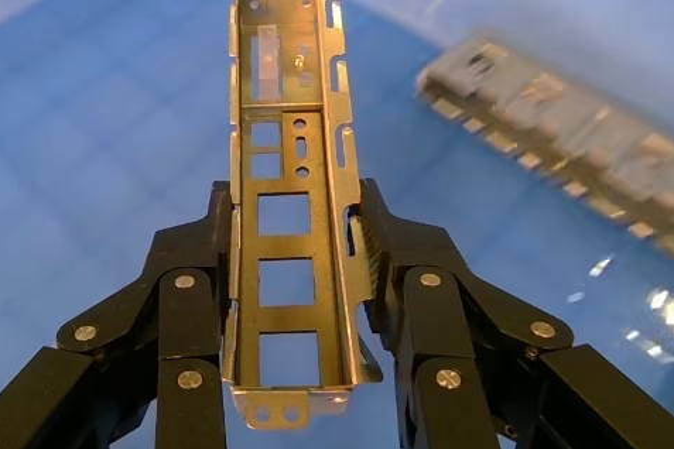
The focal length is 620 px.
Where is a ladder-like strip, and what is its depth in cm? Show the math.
Pixel: (598, 156)
Endpoints: (586, 201), (634, 114)
Size in the image = √((634 - 586)² + (201 - 114)²) = 99 px
Real size ≈ 3.5 cm
Distance from the camera = focal length × real size / size in the image = 620 × 3.5 / 99 = 21.9 cm
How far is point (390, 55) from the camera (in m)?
0.253
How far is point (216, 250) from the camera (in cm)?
13.3
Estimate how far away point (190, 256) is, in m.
0.130
